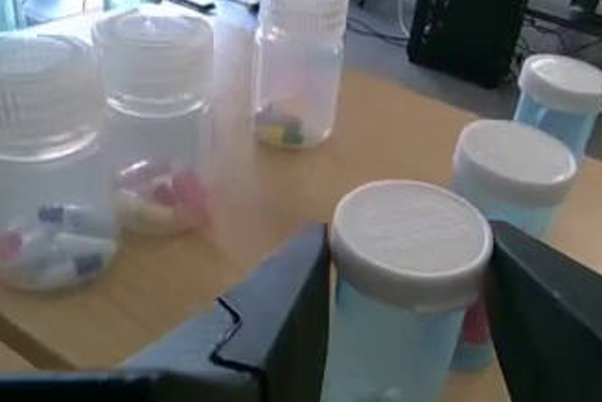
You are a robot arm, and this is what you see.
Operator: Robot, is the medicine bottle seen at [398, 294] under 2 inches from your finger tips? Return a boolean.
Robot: true
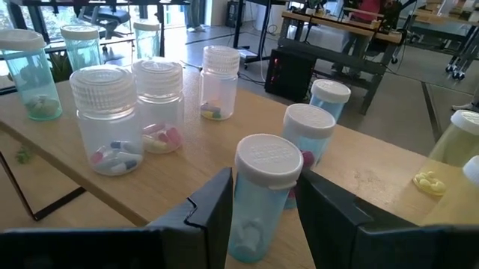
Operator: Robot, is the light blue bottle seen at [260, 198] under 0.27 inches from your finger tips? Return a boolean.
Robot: false
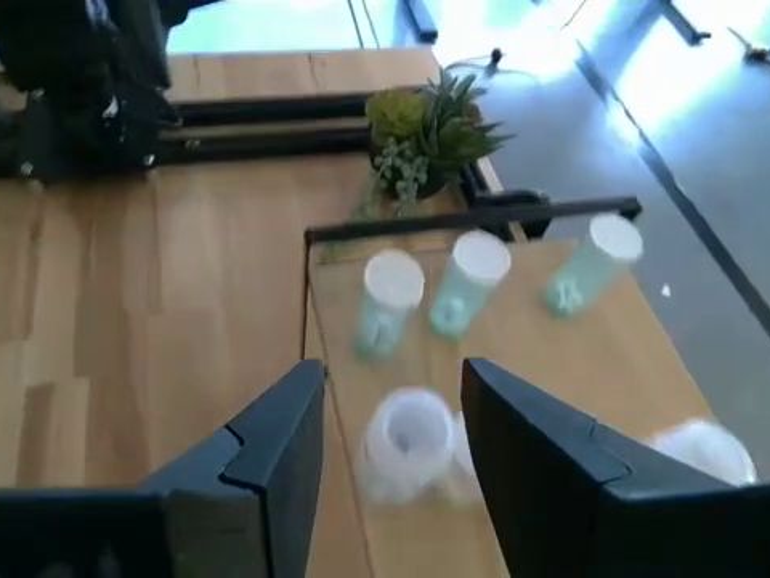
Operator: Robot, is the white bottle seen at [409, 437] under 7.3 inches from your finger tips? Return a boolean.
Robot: true
